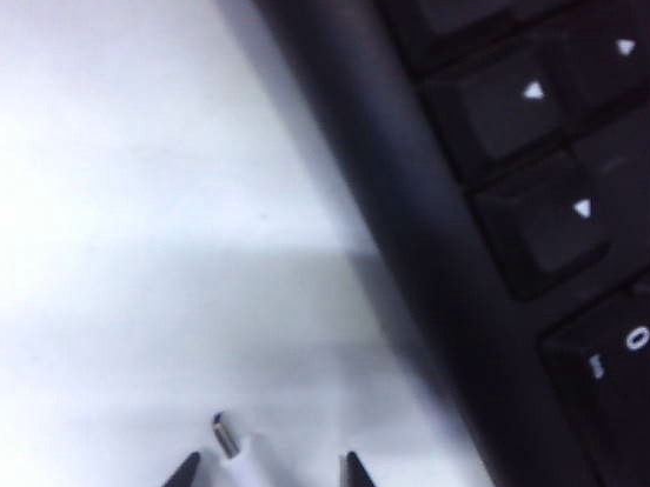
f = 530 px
Q1. What's the depth to the keyboard at <505, 206>? Spell it out.
A1. Eight centimetres.

Q2. What's the depth to the table at <106, 206>? Spell it out.
A2. Ten centimetres.

Q3. Tell me the distance from the viewpoint to pixel <4, 320>. Spell it out.
A3. Nine centimetres.

Q4. the depth at pixel <331, 166>? Spell it out.
A4. Eleven centimetres.

